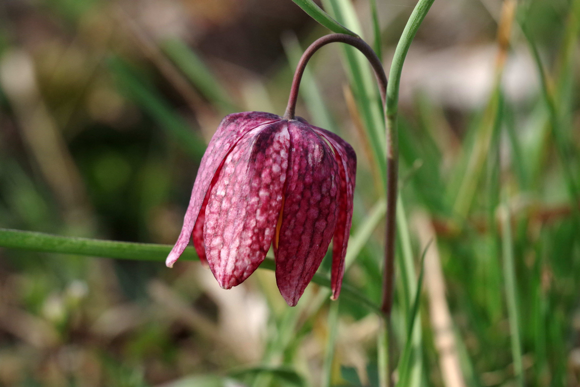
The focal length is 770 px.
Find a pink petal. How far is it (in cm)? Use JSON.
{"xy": [305, 211], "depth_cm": 15.7}
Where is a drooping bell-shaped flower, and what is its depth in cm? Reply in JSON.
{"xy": [270, 202], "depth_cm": 15.6}
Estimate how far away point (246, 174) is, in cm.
15.6
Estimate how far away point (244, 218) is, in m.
0.155
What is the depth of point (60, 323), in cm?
24.8
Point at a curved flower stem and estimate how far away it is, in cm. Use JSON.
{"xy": [323, 43], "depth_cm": 15.4}
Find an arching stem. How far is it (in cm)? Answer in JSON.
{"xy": [390, 147], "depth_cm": 16.6}
